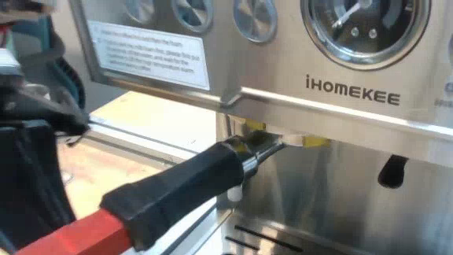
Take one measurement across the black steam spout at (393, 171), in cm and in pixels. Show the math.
True size ~ 1.2 cm
Edge pixels: (382, 169), (403, 174)
Size in the image = sqrt((403 - 382)**2 + (174 - 169)**2) = 22 px
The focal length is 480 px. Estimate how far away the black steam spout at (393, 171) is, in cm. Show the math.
Distance from the camera = focal length * true size / size in the image = 480 * 1.2 / 22 = 26.2 cm
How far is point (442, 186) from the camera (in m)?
0.32
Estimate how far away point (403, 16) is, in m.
0.17
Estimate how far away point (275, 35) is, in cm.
19.5
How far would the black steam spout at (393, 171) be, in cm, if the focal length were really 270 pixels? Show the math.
Distance from the camera = focal length * true size / size in the image = 270 * 1.2 / 22 = 14.7 cm
